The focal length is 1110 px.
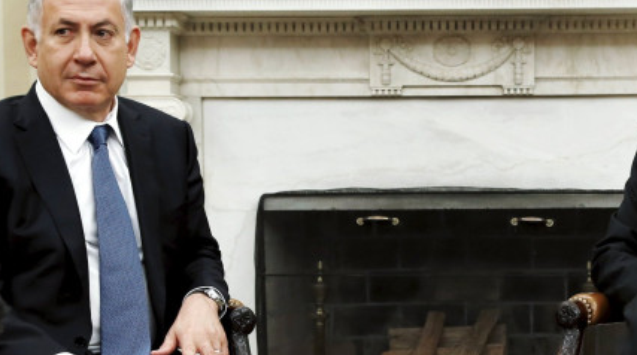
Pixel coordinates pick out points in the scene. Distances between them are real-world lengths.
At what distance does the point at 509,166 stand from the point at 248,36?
3.22 ft

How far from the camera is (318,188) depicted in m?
3.78

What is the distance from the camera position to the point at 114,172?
84.2 inches

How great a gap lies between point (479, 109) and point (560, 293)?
0.69 m

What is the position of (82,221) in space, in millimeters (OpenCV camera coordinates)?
(-434, 81, 2095)

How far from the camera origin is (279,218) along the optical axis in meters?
3.90

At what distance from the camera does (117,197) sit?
82.7 inches

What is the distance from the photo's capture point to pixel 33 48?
2198mm

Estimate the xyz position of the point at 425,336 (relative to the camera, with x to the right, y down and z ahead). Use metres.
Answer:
(0.36, 0.54, 3.75)

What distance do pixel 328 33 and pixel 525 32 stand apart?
654 mm

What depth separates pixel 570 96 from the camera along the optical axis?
12.0 ft

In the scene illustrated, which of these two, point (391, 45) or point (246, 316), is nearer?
point (246, 316)

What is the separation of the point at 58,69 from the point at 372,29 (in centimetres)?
169

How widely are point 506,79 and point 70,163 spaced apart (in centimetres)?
189

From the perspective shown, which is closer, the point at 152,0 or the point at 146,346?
the point at 146,346

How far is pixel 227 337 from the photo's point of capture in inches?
87.2

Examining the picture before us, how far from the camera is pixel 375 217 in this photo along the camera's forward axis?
11.8ft

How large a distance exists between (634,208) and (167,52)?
176 centimetres

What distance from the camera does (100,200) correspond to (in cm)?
208

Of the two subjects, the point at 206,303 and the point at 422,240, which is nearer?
the point at 206,303

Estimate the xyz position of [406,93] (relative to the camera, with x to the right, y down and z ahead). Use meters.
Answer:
(0.29, -0.28, 3.71)
